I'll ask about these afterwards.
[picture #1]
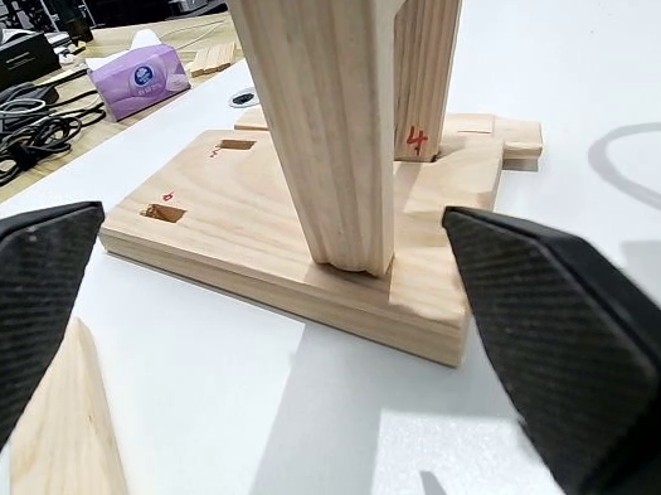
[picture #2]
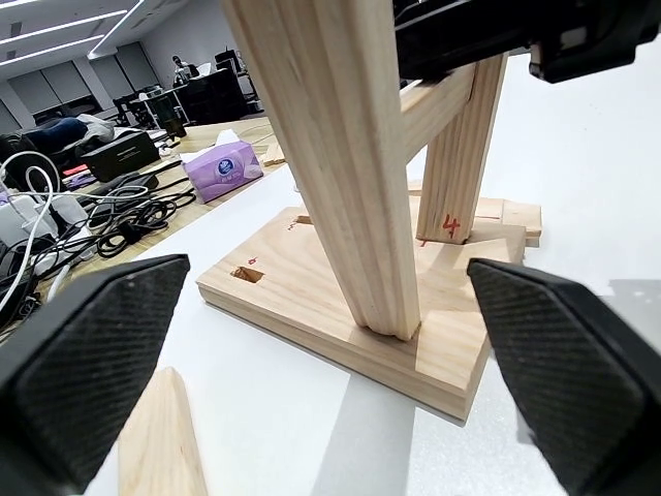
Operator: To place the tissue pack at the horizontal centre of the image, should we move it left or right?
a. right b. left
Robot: a.
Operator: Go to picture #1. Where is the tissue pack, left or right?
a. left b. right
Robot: a.
